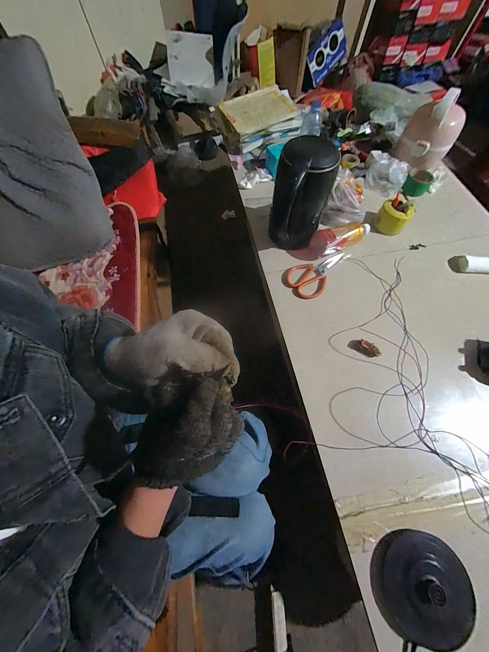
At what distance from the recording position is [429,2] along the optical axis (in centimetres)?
149.6

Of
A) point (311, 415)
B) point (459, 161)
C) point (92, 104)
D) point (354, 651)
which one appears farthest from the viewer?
point (459, 161)

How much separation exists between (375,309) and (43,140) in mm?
1102

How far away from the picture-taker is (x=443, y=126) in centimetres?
70.0

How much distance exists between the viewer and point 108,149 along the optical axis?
81.3cm

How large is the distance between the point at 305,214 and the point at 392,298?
0.32 metres

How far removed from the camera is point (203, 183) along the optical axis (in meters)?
1.46

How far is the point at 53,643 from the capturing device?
16.7cm

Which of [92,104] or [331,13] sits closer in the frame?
[92,104]

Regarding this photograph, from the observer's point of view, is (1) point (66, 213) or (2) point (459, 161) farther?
(2) point (459, 161)

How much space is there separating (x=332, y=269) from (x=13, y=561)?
715 millimetres

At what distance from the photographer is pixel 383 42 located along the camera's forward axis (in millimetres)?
1590

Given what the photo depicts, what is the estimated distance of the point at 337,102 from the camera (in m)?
1.50

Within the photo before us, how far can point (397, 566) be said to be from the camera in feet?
1.24

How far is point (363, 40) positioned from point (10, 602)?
2710 mm

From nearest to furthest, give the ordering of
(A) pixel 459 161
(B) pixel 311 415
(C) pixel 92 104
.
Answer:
(B) pixel 311 415
(C) pixel 92 104
(A) pixel 459 161

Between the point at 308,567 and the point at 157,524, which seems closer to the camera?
the point at 157,524

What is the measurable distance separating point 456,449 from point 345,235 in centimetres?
54.2

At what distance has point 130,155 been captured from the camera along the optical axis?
836 mm

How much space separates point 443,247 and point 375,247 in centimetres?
21.1

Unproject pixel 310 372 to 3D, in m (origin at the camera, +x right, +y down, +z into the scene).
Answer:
(0.156, 0.111, 0.536)

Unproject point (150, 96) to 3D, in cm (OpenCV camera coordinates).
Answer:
(-51.1, -124.7, 123.2)

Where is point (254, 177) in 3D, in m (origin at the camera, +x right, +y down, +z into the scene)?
(0.035, -0.511, 0.783)
